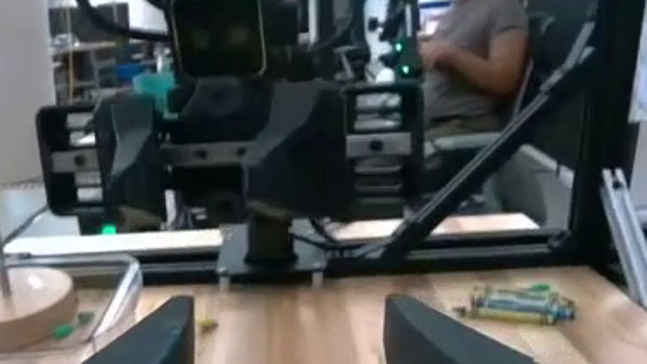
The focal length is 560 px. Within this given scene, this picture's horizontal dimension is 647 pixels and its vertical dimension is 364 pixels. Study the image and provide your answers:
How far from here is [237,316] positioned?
1.875 feet

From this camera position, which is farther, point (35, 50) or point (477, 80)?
point (477, 80)

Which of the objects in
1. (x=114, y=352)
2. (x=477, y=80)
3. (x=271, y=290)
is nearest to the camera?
(x=114, y=352)

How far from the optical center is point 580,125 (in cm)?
64.7

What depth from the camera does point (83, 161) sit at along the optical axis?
0.257 metres

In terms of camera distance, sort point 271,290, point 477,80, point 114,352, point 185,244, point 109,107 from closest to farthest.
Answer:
1. point 114,352
2. point 109,107
3. point 271,290
4. point 185,244
5. point 477,80

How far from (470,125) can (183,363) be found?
1.907 meters

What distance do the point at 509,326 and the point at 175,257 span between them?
1.295 ft

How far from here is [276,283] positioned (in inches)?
25.29

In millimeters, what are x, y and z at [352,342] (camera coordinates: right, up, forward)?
(27, -151, 524)

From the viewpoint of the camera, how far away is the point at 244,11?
0.847 feet

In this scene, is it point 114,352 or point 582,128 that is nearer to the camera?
point 114,352

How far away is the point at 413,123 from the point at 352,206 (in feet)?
0.145

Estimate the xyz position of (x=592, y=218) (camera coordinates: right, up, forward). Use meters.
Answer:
(0.294, -0.042, 0.663)

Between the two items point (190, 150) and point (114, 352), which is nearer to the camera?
point (114, 352)

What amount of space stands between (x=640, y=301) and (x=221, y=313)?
1.376 ft

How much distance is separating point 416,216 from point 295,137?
463 mm

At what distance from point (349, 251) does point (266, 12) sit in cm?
45.3

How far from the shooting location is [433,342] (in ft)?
0.280

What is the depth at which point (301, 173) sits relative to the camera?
0.225 metres

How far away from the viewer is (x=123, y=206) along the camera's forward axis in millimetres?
196

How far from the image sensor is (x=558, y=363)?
0.492 m

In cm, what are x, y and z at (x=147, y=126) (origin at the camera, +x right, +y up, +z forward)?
(-7.5, 2.4, 23.4)
